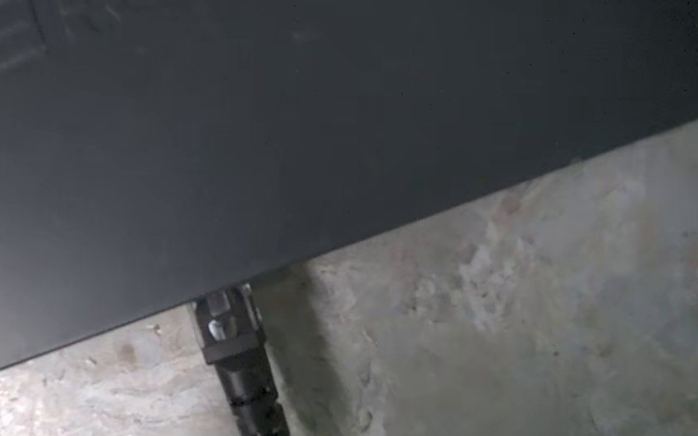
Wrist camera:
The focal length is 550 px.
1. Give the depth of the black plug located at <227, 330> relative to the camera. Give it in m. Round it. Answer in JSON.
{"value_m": 0.09}
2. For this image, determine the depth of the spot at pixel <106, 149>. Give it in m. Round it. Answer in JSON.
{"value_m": 0.09}
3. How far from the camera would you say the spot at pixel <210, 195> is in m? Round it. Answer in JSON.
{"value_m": 0.09}
